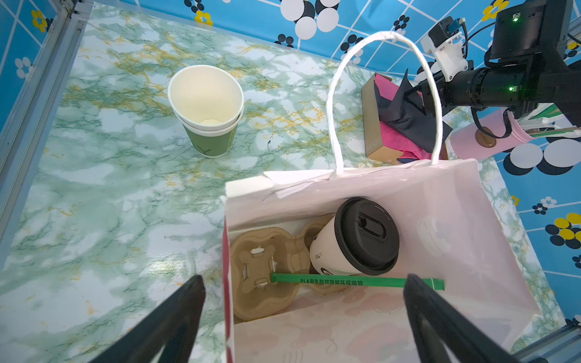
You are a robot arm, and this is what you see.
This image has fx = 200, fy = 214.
The black lid is not as close as the green straw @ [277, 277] to which side edge of the photo, right or left? Answer: left
Should a gripper that must stay clear of the green straw avoid moving right from the black lid, as seen by the camera? Answer: no
